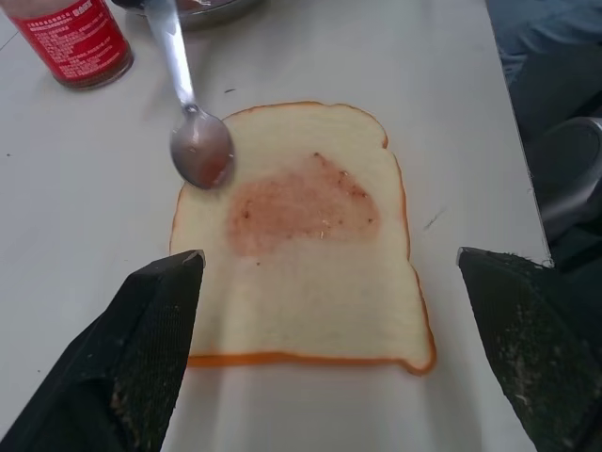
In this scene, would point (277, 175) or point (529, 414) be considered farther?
point (277, 175)

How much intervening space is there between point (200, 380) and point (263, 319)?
32 millimetres

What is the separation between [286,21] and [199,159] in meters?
0.17

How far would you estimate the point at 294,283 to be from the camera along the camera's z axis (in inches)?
5.89

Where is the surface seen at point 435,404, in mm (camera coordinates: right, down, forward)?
(45, 58, 124)

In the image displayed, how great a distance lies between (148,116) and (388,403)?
0.692 ft

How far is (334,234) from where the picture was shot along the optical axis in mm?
158

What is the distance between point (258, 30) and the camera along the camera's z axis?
0.889 ft

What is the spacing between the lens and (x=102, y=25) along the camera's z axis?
24.1 centimetres

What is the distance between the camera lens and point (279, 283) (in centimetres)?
15.1

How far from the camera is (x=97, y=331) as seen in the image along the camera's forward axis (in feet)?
0.21

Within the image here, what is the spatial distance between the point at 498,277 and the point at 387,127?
0.437 ft

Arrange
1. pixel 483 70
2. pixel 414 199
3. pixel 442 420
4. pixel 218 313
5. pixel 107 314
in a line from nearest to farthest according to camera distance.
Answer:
pixel 107 314
pixel 442 420
pixel 218 313
pixel 414 199
pixel 483 70

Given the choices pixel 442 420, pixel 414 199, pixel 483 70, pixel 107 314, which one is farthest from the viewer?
pixel 483 70

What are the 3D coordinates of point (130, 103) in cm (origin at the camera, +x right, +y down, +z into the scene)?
(-11.3, -8.4, 24.5)

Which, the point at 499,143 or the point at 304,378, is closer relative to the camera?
the point at 304,378

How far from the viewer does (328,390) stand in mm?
129

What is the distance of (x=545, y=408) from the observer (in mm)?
67

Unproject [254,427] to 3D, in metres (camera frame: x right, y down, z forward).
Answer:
(-0.016, 0.068, 0.127)

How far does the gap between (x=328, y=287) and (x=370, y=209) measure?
0.133 ft

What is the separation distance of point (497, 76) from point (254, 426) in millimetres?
218

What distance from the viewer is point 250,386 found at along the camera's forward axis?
13.4 cm

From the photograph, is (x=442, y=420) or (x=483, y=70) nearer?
(x=442, y=420)
